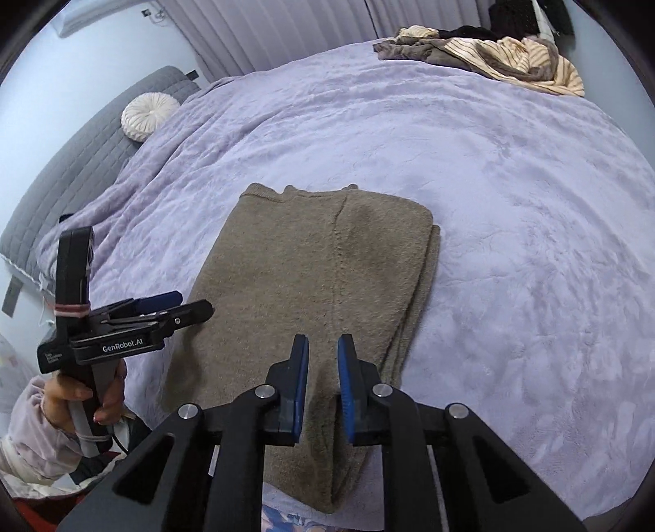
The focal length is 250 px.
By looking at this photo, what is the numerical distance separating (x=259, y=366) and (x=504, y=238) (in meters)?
0.229

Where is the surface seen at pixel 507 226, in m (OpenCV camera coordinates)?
(0.174, -0.049, 0.186)

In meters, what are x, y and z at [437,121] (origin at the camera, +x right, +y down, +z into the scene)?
(0.182, -0.246, 0.309)

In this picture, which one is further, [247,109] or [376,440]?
[247,109]

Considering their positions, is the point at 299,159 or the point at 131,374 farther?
the point at 299,159

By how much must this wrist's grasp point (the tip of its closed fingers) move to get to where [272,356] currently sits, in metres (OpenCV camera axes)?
(-0.035, 0.018, 0.037)

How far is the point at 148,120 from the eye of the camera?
0.876m

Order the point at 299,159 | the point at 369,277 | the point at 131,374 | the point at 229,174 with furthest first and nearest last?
the point at 229,174
the point at 299,159
the point at 131,374
the point at 369,277

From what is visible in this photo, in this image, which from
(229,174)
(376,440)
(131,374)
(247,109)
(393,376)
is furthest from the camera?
(247,109)

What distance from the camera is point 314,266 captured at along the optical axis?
0.654 feet

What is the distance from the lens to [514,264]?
0.167 m

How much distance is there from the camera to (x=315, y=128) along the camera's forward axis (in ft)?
1.379

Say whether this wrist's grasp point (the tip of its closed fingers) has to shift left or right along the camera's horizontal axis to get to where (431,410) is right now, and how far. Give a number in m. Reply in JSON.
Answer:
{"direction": "right", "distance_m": 0.036}

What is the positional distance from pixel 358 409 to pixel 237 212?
25.7cm

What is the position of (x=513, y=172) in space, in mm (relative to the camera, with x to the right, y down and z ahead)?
(232, -128, 219)

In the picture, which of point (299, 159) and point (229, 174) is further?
point (229, 174)

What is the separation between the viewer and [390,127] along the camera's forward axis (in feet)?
1.106

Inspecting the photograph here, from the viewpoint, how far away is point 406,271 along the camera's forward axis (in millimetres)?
166

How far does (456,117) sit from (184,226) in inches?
20.13

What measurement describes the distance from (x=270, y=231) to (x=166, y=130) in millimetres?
1098

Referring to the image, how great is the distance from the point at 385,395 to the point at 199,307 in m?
0.172

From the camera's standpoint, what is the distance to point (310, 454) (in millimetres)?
121

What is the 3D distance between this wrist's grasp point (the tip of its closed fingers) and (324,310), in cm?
4.7

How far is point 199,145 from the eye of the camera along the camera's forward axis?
2.190 ft

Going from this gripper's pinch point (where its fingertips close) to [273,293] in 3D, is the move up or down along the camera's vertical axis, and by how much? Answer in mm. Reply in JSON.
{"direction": "up", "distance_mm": 25}

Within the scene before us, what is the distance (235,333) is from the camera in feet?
0.608

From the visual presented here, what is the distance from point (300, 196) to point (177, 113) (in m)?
1.246
